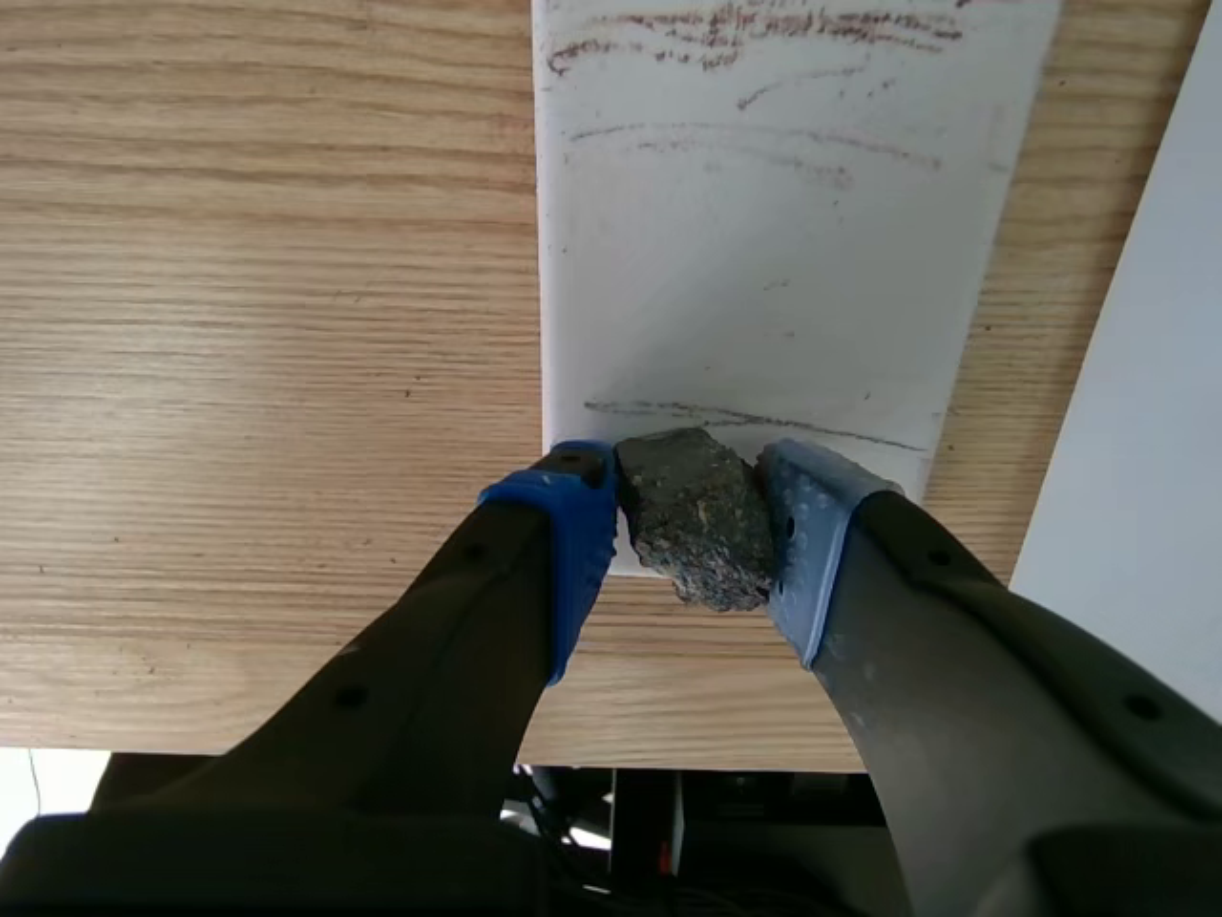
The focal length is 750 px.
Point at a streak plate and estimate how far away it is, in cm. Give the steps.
Position in the image: (762, 251)
Opposite edges: (539, 250), (991, 250)
Apparent size = 991 - 539 = 452 px
Physical size: about 6.0 cm
Distance = focal length * physical size / apparent size = 750 * 6.0 / 452 = 10.0 cm
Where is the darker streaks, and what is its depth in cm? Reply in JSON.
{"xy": [762, 29], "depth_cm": 8.5}
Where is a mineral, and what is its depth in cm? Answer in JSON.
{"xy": [699, 522], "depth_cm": 12.0}
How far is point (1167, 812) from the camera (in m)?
0.06
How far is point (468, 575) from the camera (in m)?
0.09
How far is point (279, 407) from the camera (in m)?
0.12
